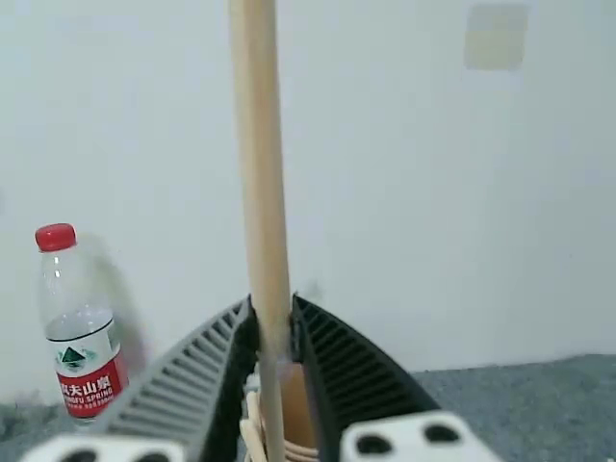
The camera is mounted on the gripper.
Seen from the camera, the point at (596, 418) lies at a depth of 43.0 cm.
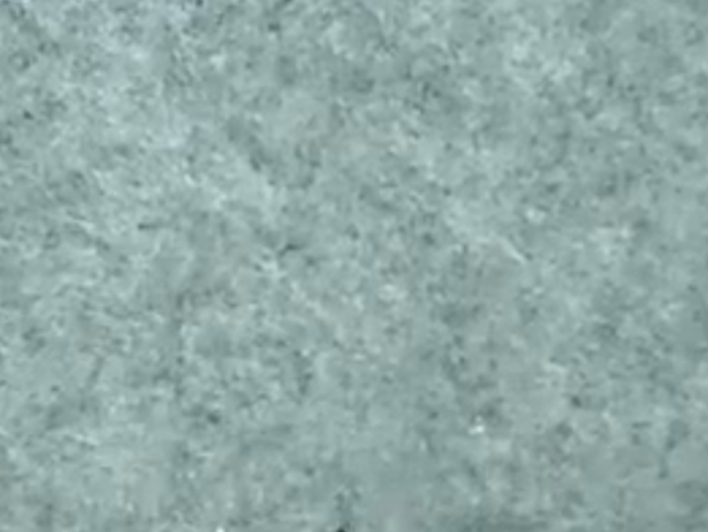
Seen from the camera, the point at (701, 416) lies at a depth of 17.0 cm.
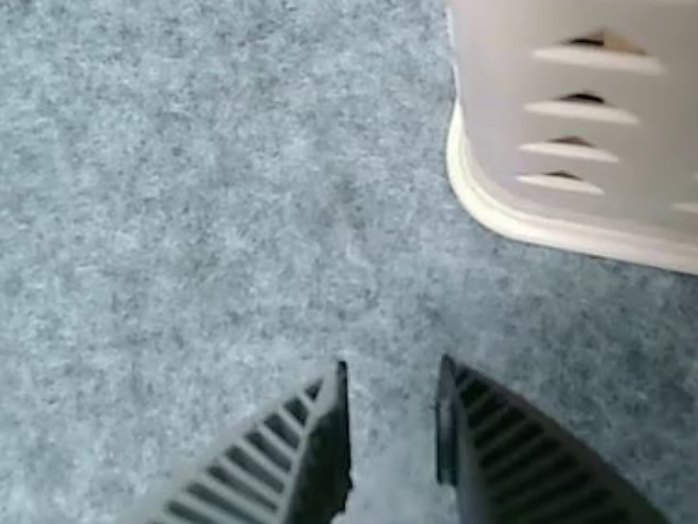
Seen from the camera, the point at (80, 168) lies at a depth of 16.0 cm.
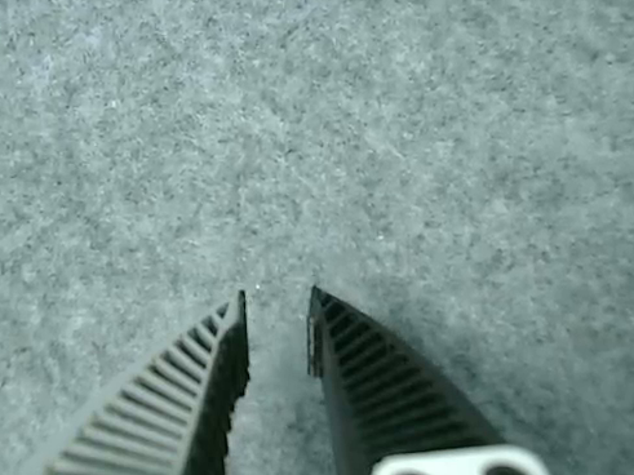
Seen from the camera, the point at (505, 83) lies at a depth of 17.8 cm.
